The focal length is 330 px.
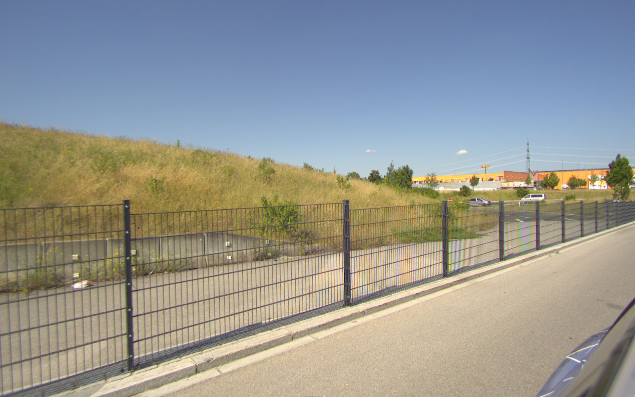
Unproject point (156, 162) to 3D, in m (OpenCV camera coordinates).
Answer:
(-7.52, -1.50, 15.77)

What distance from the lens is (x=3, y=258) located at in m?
5.58

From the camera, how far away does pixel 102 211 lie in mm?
10504

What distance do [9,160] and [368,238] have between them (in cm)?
1287

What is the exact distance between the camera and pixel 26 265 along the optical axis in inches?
227

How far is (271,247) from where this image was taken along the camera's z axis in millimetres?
9018

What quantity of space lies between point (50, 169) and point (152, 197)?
3389mm

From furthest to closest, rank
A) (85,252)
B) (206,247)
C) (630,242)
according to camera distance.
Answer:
1. (630,242)
2. (206,247)
3. (85,252)

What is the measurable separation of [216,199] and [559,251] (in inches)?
485

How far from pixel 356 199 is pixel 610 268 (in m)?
13.9

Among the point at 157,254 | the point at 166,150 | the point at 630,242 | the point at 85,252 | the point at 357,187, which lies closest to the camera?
the point at 85,252

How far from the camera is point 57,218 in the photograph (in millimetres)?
9569

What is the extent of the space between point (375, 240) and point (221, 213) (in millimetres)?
6051

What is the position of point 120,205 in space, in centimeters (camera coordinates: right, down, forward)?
(-640, 33, 1093)

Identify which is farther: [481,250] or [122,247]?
[481,250]

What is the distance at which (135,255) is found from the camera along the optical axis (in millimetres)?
6953

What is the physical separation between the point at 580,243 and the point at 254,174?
16.4 meters

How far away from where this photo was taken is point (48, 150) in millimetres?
13784

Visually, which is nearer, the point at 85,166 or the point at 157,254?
the point at 157,254

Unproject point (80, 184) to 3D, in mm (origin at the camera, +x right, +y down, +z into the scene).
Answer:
(-8130, -344, 11473)

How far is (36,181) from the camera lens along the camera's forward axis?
11.2 metres

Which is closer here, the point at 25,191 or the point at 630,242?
the point at 25,191

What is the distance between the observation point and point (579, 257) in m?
8.10
